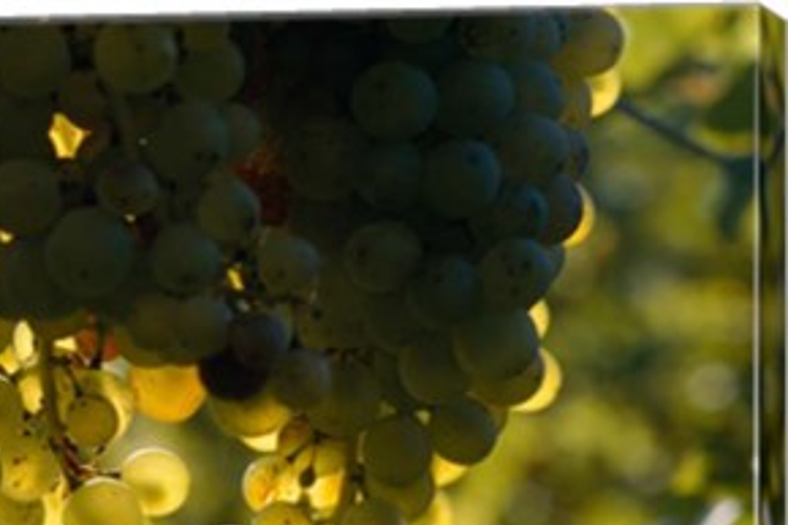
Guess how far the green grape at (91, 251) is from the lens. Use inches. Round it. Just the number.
27
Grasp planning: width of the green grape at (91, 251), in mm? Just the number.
15
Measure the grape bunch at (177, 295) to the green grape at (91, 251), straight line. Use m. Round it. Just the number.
0.02
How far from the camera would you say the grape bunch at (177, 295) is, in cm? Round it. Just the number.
68
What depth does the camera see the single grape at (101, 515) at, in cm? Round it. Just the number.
73
